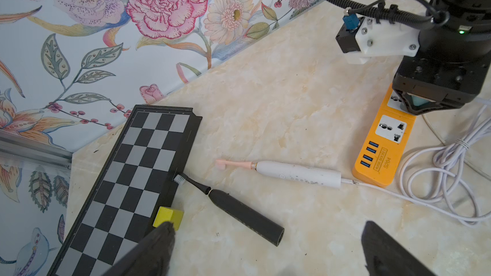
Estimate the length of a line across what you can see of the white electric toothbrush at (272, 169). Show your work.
Physical span ≈ 21.5 cm
Opposite edges: (216, 160), (340, 180)
Span in the image = √((340 − 216)² + (180 − 160)²) = 126 px
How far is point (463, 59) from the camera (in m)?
0.177
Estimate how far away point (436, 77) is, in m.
0.187
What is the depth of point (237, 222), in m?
0.310
